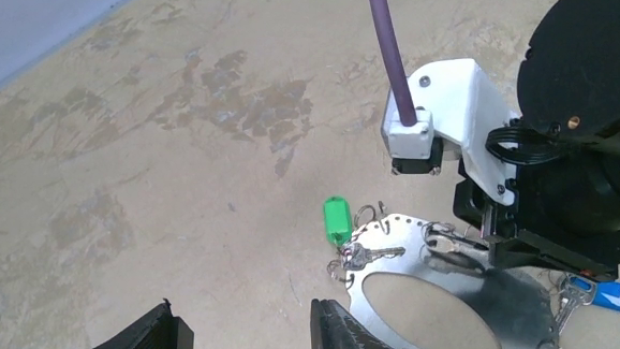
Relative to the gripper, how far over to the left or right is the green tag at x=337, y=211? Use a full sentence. The arm's lateral step to align the jaws with the green tag at x=337, y=211 is 0.063 meters right.
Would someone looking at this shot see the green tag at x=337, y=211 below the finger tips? No.
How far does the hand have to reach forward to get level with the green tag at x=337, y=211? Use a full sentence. Measured along the approach axis, the fingertips are short of the green tag at x=337, y=211 by 0.194 meters.
